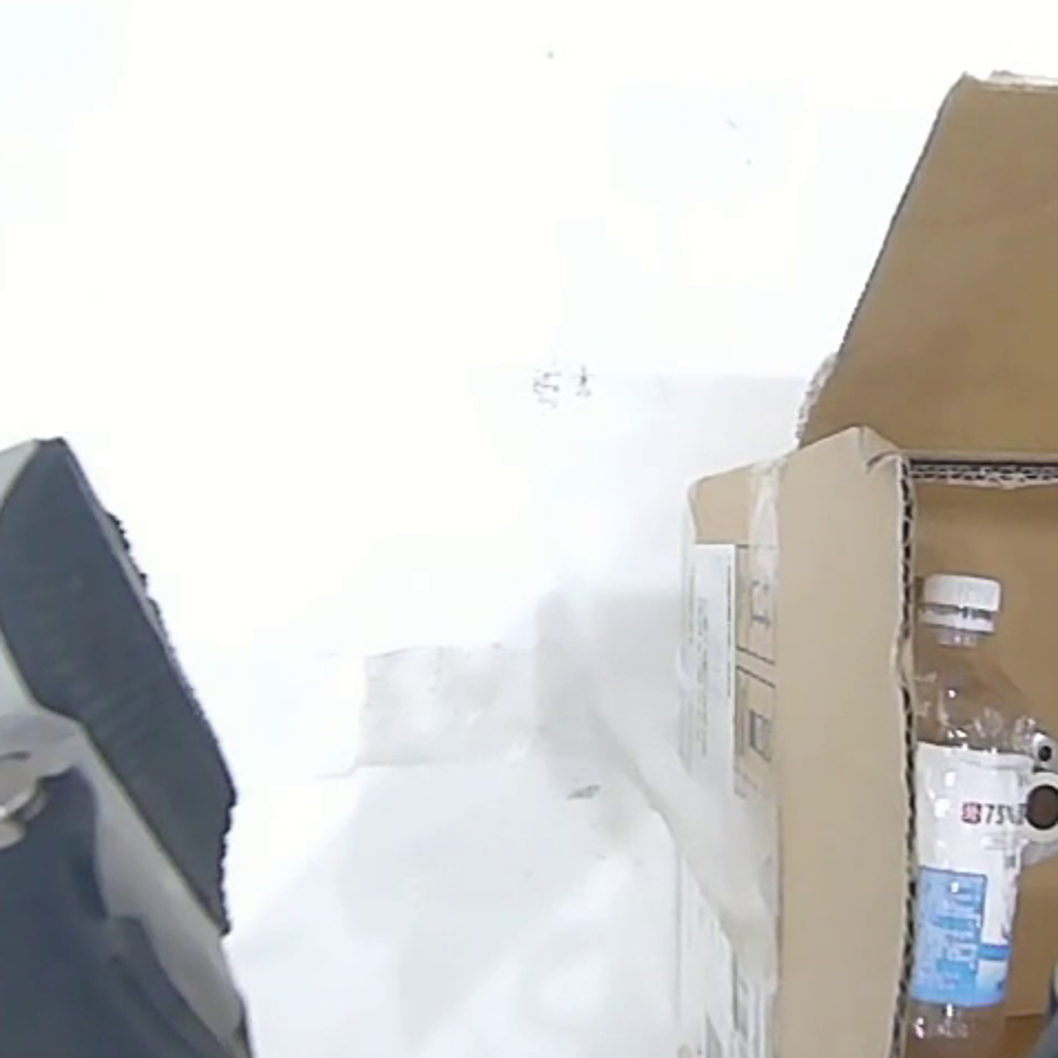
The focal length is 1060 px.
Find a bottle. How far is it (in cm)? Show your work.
Position in the image: (977, 738)
Opposite edges: (977, 1044), (983, 579)
Size in the image = sqrt((983 - 977)^2 + (1044 - 579)^2) = 465 px
Actual size ≈ 17.5 cm
Depth = focal length * actual size / size in the image = 1060 * 17.5 / 465 = 39.9 cm
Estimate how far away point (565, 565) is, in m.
0.438
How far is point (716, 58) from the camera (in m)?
0.455
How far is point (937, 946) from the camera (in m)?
0.378
